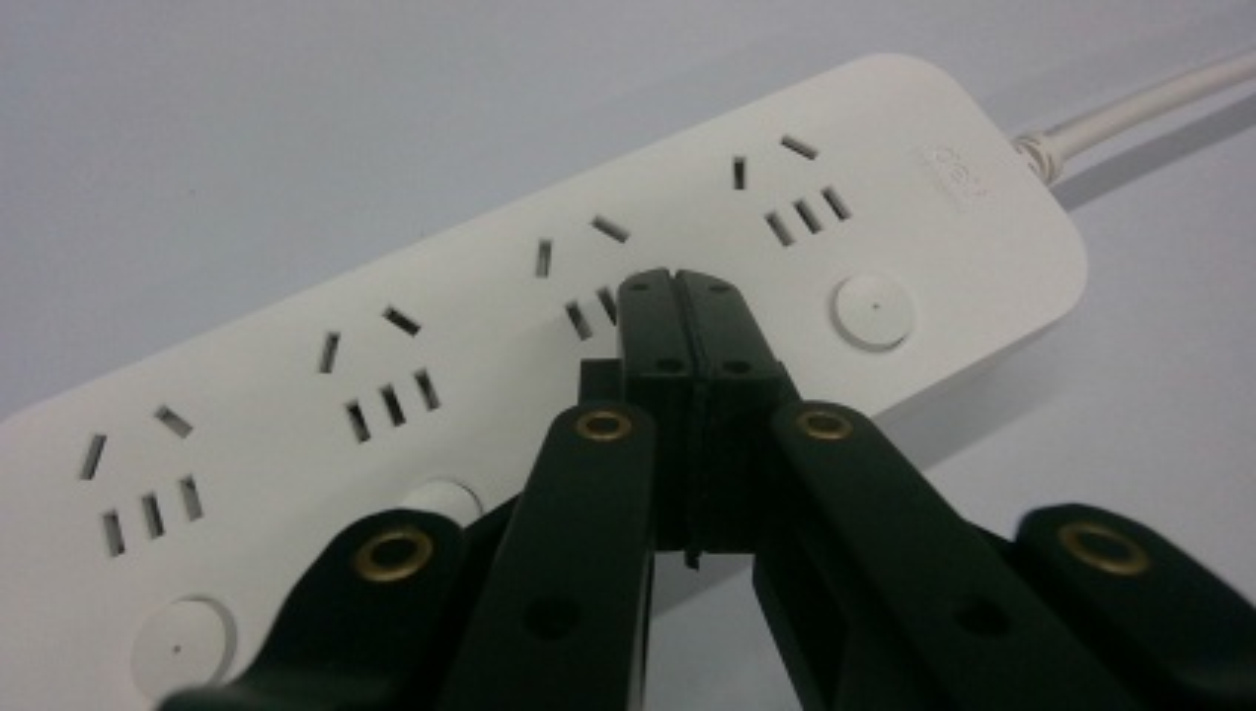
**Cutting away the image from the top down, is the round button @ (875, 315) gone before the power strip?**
no

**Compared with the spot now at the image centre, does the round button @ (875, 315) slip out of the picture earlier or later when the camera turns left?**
earlier

